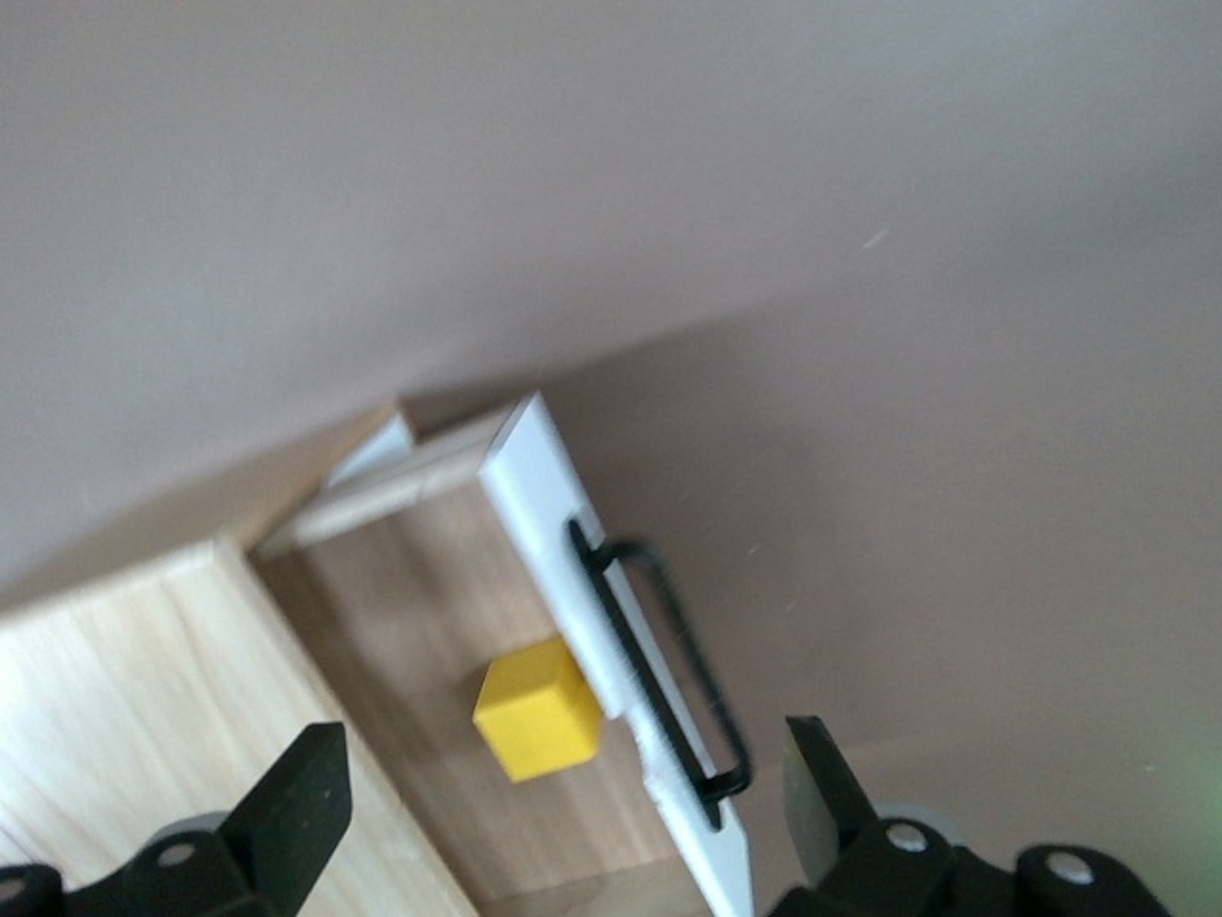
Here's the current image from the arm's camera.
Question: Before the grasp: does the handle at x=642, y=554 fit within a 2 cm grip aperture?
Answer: No.

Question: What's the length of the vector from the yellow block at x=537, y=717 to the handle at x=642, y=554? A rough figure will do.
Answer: From the yellow block at x=537, y=717 to the handle at x=642, y=554 it is 10 cm.

